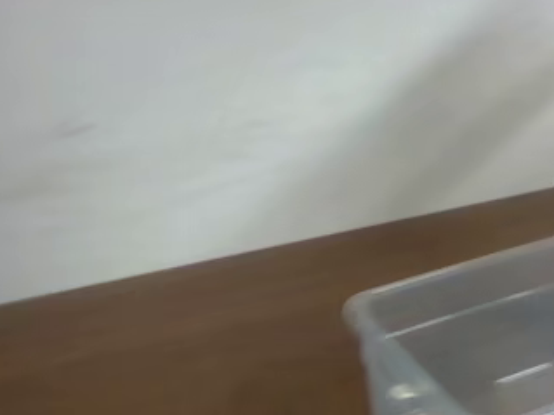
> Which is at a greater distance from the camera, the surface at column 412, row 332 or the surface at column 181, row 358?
the surface at column 181, row 358
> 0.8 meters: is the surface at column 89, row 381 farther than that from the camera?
nope
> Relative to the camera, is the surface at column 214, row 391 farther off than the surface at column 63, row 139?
nope
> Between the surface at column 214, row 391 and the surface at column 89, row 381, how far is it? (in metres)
approximately 0.110 meters
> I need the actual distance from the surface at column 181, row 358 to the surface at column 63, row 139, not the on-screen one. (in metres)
approximately 0.257 meters
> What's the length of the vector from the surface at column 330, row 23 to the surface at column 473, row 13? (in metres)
approximately 0.165 meters
